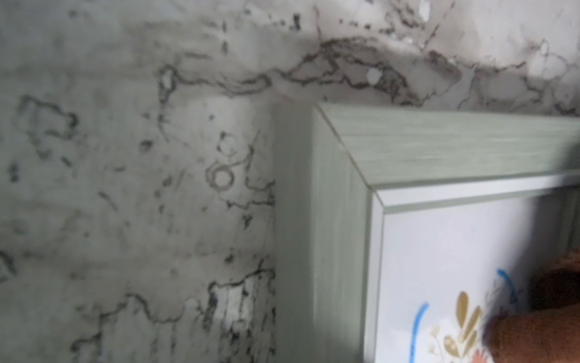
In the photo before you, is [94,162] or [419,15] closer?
[94,162]

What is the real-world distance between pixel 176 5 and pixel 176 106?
0.018 metres

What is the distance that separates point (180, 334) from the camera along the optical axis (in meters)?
0.081

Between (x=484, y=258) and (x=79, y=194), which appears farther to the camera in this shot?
(x=484, y=258)

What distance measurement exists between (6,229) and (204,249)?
35 mm

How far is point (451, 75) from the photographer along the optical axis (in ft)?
0.349

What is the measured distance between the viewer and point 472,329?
0.370 ft

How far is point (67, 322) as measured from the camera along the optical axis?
7.1cm

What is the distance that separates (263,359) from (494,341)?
8.5cm

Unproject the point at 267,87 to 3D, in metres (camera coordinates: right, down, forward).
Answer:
(-0.005, -0.020, 0.080)

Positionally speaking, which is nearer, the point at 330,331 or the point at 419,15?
the point at 330,331

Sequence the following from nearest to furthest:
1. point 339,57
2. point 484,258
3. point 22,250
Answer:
point 22,250, point 339,57, point 484,258

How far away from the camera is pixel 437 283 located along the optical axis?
102 millimetres

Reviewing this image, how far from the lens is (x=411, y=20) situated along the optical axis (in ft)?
0.316

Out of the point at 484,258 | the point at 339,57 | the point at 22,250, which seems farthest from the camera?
the point at 484,258

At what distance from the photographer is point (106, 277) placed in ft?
0.239

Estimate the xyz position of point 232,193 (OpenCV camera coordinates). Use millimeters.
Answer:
(-12, 3, 79)

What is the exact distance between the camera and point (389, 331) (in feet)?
0.316

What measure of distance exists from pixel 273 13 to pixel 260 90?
17mm

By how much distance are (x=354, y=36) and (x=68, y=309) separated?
8.7cm

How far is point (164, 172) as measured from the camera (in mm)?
72

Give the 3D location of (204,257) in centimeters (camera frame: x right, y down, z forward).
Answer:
(-1.9, 1.6, 7.9)
